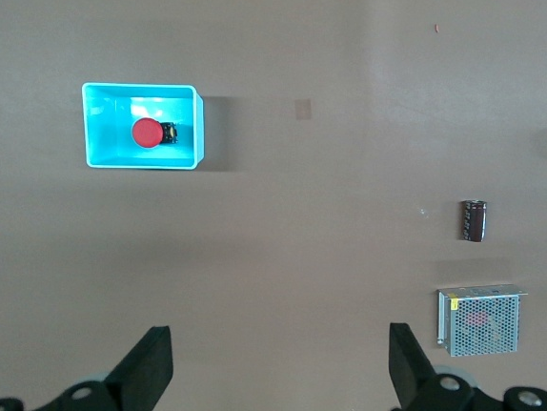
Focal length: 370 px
1. The red cap seen at <147, 132> is how far from the camera?
[a] 18.8 inches [b] 11.3 inches [c] 4.1 inches [d] 6.9 inches
[a] 18.8 inches
2. From the wrist camera, does the red cap seen at <147, 132> show up left or right of the gripper?
[a] right [b] left
[b] left
